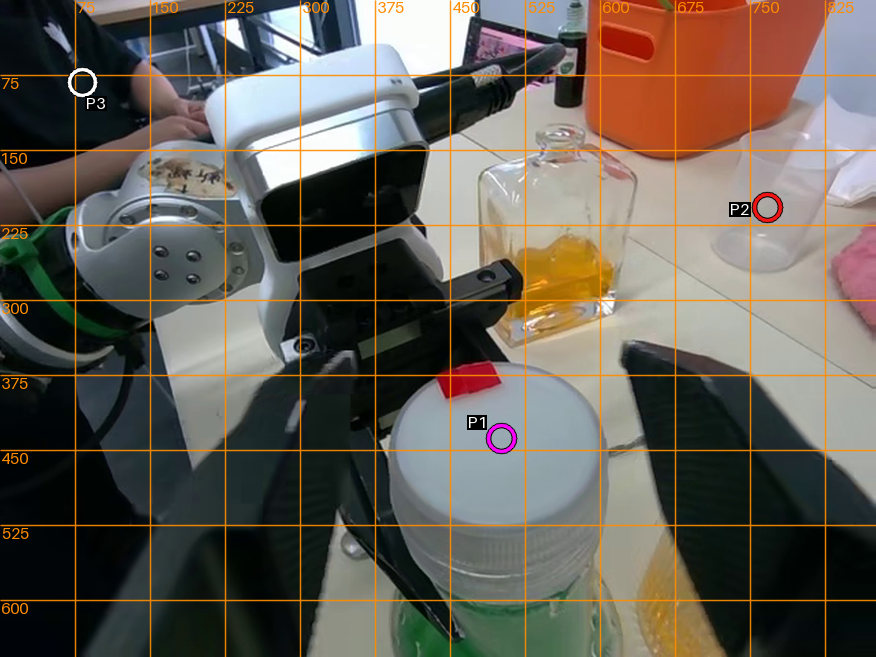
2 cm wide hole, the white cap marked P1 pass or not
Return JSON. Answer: {"value": false}
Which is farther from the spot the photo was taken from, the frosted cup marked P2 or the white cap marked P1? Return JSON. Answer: {"value": "frosted cup"}
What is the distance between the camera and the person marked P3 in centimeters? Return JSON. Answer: {"value_cm": 93.1}
